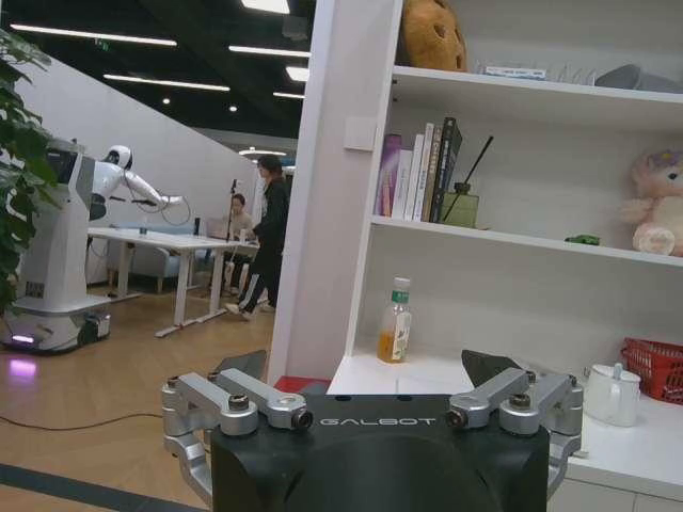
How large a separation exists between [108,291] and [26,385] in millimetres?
2272

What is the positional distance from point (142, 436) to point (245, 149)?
16.380 ft

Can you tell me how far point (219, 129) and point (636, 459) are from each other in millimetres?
6540

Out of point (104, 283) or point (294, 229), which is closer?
point (294, 229)

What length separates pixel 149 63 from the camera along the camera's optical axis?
17.539ft

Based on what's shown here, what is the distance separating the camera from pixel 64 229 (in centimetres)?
253.4

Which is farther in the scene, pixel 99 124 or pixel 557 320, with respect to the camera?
pixel 99 124

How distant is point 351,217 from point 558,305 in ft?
2.077

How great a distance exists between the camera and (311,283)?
1261mm

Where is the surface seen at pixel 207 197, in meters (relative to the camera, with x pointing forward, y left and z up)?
(6.098, 1.951, 0.916)

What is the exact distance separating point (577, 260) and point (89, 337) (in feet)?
9.660

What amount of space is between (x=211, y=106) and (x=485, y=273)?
6175mm

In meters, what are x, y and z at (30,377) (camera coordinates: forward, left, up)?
(2.263, 1.690, -0.633)

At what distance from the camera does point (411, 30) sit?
0.949 metres

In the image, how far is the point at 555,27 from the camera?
1109mm

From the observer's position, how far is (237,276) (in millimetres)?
5294

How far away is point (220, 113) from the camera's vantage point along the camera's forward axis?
6.377 m

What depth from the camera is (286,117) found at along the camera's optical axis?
6124mm

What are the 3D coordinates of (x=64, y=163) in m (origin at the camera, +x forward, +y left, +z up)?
(2.526, 1.679, 0.588)

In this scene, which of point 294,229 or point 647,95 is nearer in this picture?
point 647,95

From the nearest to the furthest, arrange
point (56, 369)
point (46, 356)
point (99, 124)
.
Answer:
point (56, 369) → point (46, 356) → point (99, 124)

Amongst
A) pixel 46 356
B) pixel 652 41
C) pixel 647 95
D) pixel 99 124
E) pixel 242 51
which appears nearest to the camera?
pixel 647 95

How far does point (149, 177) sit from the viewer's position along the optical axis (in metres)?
4.838
